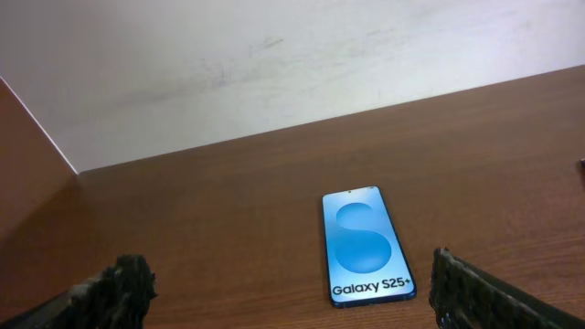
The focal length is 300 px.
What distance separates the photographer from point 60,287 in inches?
14.52

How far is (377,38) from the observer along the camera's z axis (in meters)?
0.539

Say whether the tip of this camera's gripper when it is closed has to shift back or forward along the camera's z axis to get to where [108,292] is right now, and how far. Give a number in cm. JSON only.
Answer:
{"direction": "back", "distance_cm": 2.0}

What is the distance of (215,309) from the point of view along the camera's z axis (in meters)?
0.290

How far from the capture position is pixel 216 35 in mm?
539

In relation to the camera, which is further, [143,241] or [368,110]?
[368,110]

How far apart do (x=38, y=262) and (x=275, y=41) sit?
0.511 metres

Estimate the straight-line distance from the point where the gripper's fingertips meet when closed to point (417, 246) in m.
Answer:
0.243

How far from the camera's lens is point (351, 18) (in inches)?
20.60

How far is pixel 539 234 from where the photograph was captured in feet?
0.901

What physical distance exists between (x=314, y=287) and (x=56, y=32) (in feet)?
2.083

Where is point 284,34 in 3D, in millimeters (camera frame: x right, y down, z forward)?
(-16, -238, 538)

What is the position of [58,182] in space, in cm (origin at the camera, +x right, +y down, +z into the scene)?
(-51.5, 3.8, 64.3)

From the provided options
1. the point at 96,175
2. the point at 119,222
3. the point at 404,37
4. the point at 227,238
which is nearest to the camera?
the point at 227,238

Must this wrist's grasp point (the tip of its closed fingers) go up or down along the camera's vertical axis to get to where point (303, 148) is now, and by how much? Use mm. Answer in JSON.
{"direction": "up", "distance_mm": 63}

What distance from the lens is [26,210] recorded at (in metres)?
0.568

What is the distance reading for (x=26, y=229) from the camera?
0.518 meters

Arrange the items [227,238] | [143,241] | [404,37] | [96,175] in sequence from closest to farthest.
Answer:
[227,238] → [143,241] → [404,37] → [96,175]

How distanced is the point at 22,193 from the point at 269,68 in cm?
53.5

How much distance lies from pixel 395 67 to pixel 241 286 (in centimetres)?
47.6

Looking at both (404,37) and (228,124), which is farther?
(228,124)

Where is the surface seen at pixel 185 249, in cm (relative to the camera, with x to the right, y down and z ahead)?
(-13.7, 10.7, 37.4)

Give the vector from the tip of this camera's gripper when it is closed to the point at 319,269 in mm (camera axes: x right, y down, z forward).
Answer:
(28, 72, 206)

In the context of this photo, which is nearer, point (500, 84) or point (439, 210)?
point (439, 210)

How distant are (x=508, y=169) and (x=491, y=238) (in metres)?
0.124

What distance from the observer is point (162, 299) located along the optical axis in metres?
0.315

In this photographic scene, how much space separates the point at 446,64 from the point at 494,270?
17.03 inches
